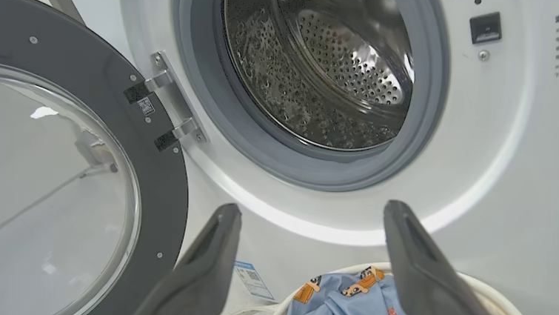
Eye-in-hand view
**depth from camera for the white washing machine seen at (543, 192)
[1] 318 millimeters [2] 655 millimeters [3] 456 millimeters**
1

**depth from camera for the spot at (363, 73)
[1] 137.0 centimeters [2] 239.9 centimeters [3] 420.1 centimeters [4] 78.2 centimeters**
4

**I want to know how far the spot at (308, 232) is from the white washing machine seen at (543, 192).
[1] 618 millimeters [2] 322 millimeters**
2

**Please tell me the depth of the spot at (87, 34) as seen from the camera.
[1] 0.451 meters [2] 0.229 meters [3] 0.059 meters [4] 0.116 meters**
1

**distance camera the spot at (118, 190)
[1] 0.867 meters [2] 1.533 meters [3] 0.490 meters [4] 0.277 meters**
3

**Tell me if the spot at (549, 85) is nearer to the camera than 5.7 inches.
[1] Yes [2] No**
2

